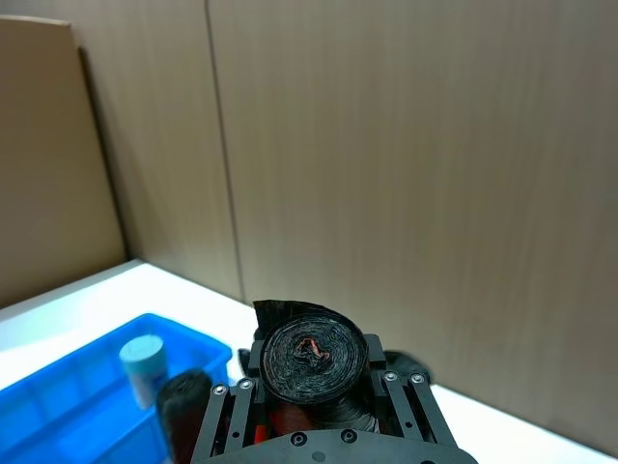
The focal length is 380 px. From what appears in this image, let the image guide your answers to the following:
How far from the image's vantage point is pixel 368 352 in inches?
5.47

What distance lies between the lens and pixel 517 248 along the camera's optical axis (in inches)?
14.81

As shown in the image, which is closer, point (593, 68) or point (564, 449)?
point (593, 68)

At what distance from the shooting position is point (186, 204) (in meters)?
0.72

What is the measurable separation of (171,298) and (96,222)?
289 mm

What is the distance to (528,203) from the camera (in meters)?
0.36

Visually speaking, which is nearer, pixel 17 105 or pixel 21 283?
pixel 17 105

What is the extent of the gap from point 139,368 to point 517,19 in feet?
1.69

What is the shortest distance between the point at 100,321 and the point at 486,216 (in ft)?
2.11

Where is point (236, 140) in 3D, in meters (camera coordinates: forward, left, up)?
(0.582, 0.108, 0.141)

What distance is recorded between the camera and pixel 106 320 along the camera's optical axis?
0.67 metres

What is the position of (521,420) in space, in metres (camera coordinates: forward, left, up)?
(0.431, -0.246, -0.216)

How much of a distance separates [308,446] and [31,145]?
84.8cm

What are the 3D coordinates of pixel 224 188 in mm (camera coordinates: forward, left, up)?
(634, 137, 73)

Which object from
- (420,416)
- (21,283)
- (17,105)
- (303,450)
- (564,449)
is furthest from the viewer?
(21,283)

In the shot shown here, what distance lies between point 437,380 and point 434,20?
417 mm

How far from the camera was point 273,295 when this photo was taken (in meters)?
0.64

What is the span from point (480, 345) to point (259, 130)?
1.315 feet

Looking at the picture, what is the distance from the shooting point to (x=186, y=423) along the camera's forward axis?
0.26 meters

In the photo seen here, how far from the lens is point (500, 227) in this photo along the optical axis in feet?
1.25

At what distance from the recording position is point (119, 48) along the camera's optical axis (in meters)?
0.69

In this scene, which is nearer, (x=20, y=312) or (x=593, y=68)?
(x=593, y=68)

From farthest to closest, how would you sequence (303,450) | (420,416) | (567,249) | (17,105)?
(17,105)
(567,249)
(420,416)
(303,450)
